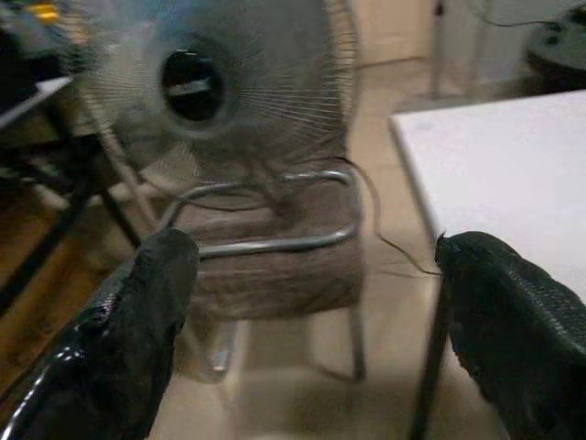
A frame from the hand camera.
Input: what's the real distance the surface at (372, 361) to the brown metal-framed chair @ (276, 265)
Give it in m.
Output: approximately 0.420 m
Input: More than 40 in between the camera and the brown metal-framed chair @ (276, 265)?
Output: no
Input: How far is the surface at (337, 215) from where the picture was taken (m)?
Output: approximately 0.671 m
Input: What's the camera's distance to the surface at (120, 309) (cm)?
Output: approximately 6.4 cm
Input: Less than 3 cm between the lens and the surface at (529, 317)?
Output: no
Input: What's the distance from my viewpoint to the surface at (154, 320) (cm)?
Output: approximately 7.7 cm
